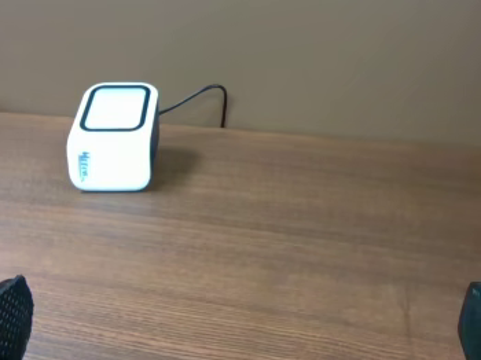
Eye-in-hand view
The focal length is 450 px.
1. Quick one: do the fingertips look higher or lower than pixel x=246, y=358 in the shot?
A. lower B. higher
B
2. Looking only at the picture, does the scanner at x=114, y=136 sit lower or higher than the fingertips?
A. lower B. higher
B
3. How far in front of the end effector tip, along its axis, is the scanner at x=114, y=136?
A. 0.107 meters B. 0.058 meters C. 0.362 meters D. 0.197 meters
C
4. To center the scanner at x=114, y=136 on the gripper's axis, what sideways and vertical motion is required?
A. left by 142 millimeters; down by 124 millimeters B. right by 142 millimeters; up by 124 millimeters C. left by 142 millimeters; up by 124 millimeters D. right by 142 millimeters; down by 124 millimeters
A
